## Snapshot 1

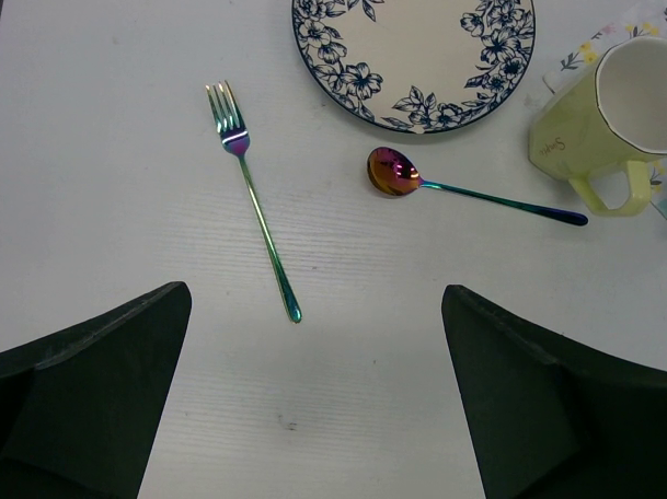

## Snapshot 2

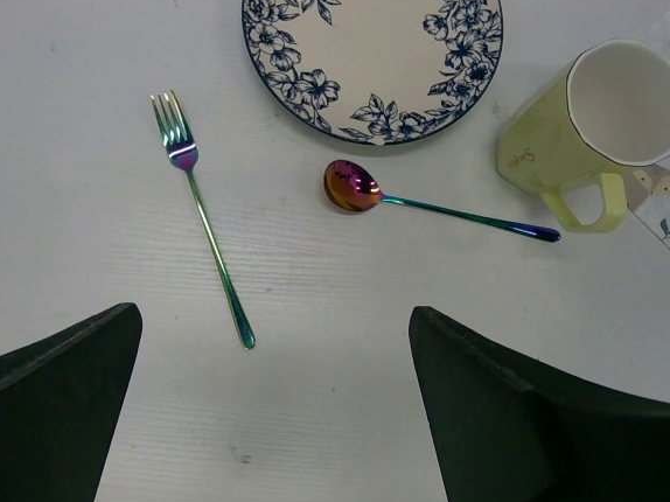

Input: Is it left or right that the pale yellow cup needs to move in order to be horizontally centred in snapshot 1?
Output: left
